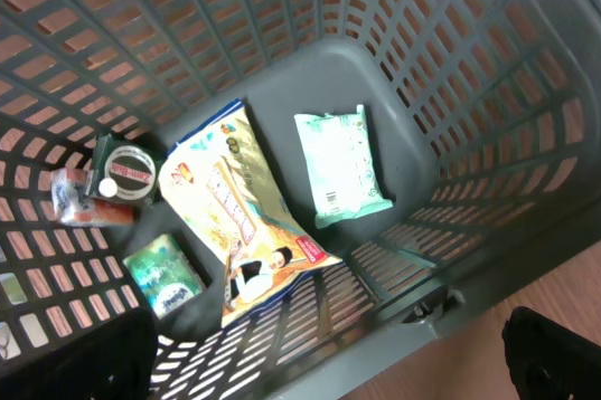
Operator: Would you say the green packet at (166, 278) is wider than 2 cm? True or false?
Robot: true
